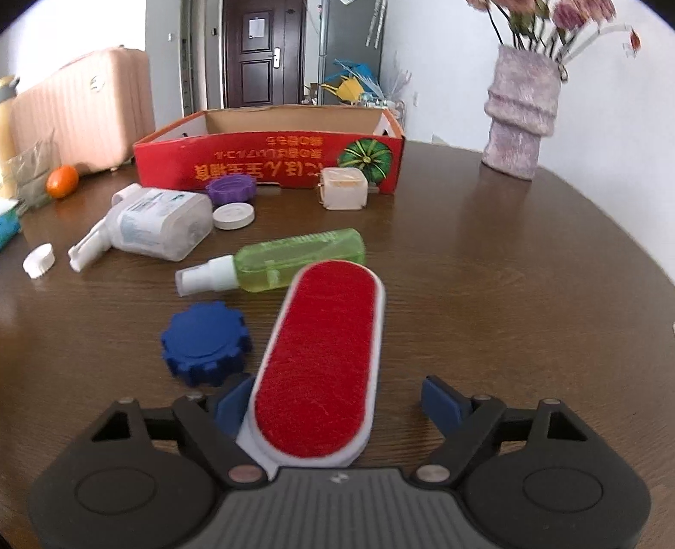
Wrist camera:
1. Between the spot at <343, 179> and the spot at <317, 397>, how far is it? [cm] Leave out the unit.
24
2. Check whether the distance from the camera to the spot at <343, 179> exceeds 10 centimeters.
yes
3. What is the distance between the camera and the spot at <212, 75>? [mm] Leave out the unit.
3461
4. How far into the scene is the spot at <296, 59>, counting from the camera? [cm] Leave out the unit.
380
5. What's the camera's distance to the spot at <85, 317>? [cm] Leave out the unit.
19
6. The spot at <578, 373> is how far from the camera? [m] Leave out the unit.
0.17
